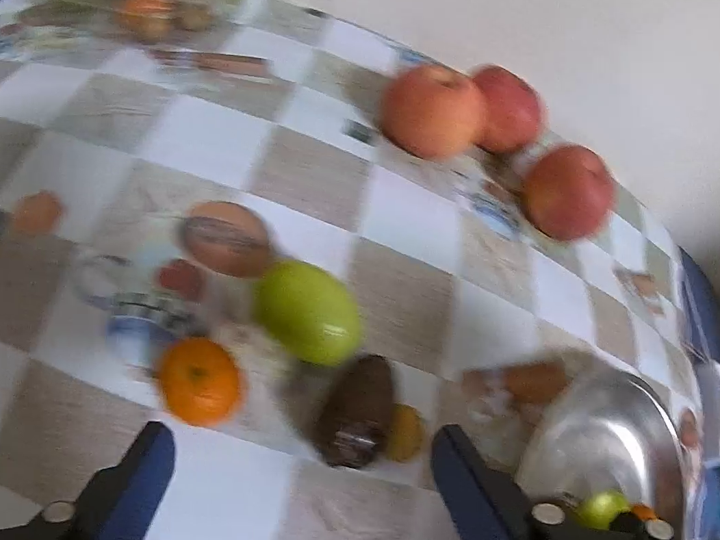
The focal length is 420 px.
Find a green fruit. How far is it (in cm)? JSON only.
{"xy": [309, 312], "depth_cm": 17.0}
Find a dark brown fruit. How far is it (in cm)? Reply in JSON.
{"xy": [355, 411], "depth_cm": 16.4}
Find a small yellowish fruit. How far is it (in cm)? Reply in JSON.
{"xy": [405, 433], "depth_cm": 17.4}
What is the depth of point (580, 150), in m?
0.24
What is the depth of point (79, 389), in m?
0.16
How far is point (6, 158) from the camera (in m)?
0.19
